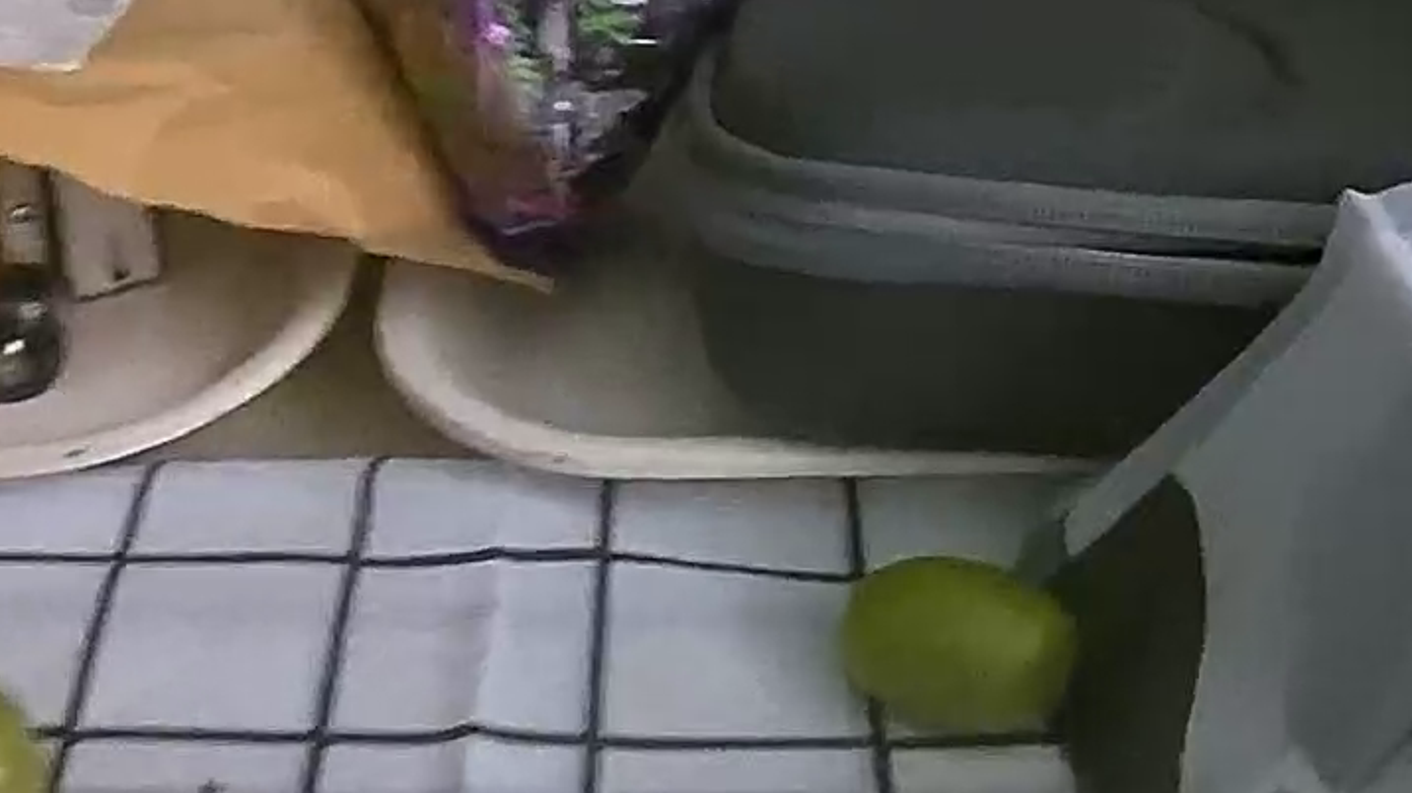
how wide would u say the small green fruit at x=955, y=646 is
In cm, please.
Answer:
3.9 centimeters
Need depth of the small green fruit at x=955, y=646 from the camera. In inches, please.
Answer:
9.3 inches
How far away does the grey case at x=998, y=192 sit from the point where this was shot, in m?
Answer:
0.232 meters
